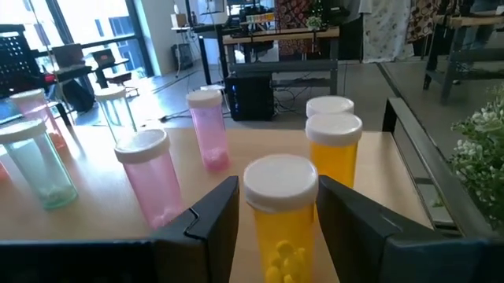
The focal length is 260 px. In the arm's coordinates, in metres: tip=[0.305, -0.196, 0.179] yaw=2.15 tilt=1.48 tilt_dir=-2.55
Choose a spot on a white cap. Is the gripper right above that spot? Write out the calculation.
White cap: pixel (250, 197)
Where the gripper would land: (289, 260)
Gap right in the picture ~ -0.011 m
Gap up in the picture ~ -0.021 m, after correcting for the viewing angle (in raw pixels, the point is above the landing spot)
Picture right, in the arm's axes = (cos(yaw), sin(yaw)) = (cos(2.15), sin(2.15)) = (-0.547, 0.837)
Picture up, in the arm's axes = (-sin(yaw), cos(yaw)) = (-0.837, -0.547)
Move = gap right * picture right + gap up * picture up = -0.011 * (-0.547, 0.837) + (-0.021) * (-0.837, -0.547) = (0.024, 0.002) m
Goal = tip + move = (0.305, -0.196) + (0.024, 0.002) = (0.329, -0.194) m
Distance to move = sqrt(0.024**2 + 0.002**2) = 0.024 m
Lined up (within 0.02 m)? 0.024 >= 0.02, so no
